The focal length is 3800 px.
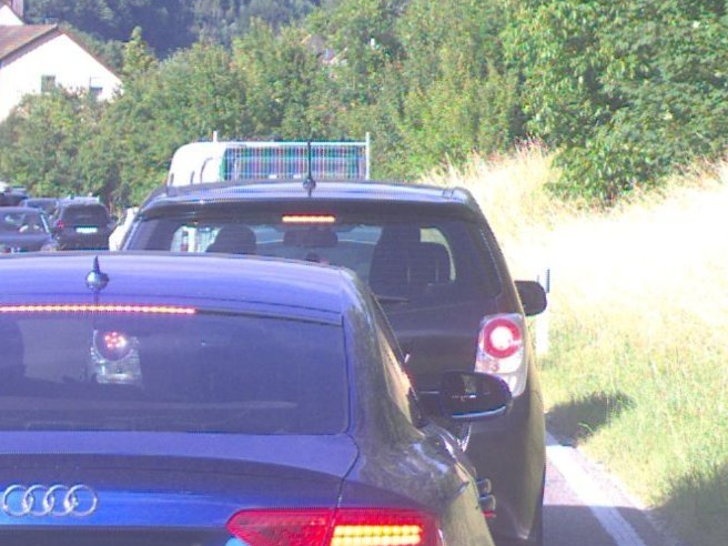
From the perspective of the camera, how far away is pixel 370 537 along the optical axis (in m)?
7.61

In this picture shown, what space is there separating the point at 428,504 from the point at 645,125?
59.2 metres

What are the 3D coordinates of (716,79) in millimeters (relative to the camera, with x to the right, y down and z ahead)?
(5451, -2983, 58728)

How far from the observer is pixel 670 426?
23.7 metres

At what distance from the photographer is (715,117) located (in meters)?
59.6

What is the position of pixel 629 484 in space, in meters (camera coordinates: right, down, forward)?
(1.46, 1.15, 20.81)

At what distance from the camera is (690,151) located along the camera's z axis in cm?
5925

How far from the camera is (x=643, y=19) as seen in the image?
194 ft

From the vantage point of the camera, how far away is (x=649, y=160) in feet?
216

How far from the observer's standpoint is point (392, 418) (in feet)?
26.1

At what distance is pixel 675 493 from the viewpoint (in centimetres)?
1997

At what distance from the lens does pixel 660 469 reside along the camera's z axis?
21.6 meters

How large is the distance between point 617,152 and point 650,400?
128 feet

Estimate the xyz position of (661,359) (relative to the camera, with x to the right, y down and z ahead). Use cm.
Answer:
(243, 70, 3098)
